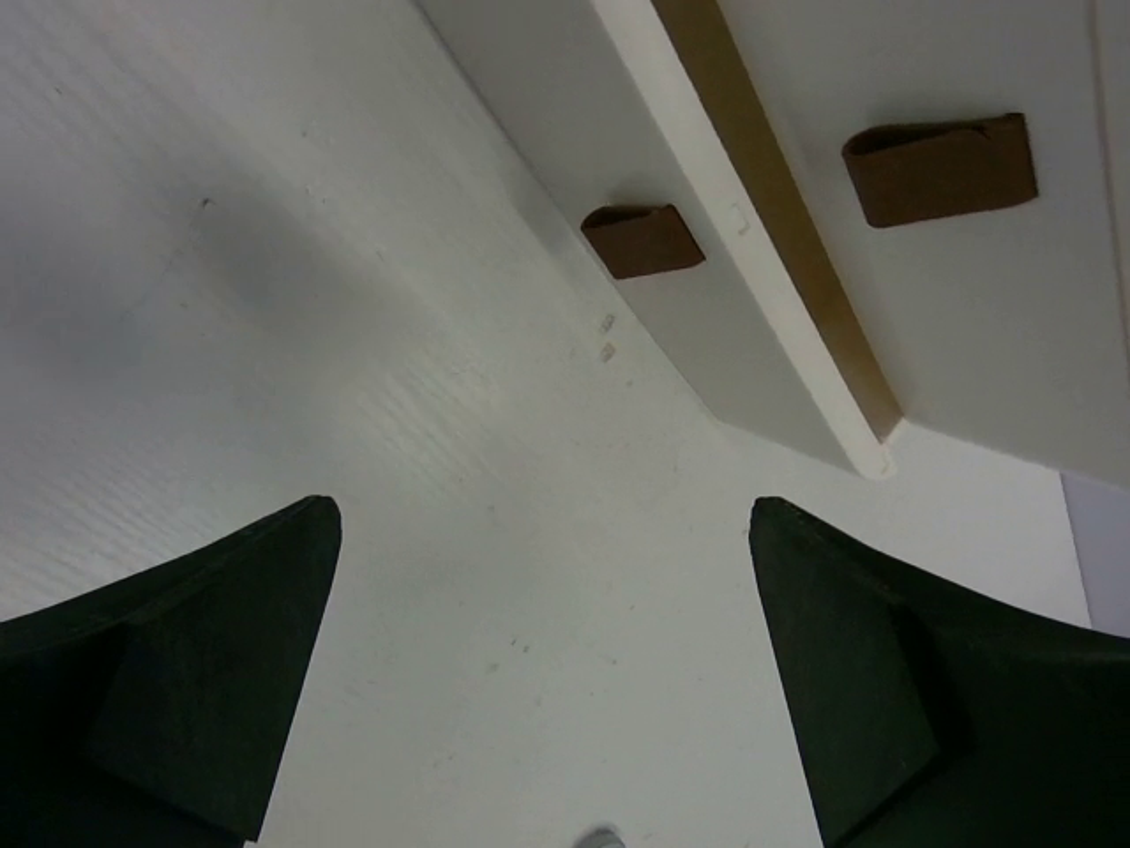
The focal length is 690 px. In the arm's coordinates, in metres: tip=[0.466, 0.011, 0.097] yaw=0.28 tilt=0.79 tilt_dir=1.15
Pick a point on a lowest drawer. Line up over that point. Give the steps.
Lowest drawer: at (707, 336)
Spot straight below the gripper: (396, 410)
Offset right in the image ≈ 0.097 m
Offset up in the image ≈ 0.020 m
Image right, in the arm's axes = (cos(yaw), sin(yaw)) = (cos(0.28), sin(0.28)) = (0.961, 0.276)
Image up, in the arm's axes = (-sin(yaw), cos(yaw)) = (-0.276, 0.961)
Move = offset right × image right + offset up × image up = 0.097 × (0.961, 0.276) + 0.020 × (-0.276, 0.961) = (0.088, 0.046) m
Goal = tip + move = (0.466, 0.011) + (0.088, 0.046) = (0.554, 0.057) m
Distance to move = √(0.088² + 0.046²) = 0.099 m
Lined up already (within 0.02 m)? 0.099 ≥ 0.02, so no
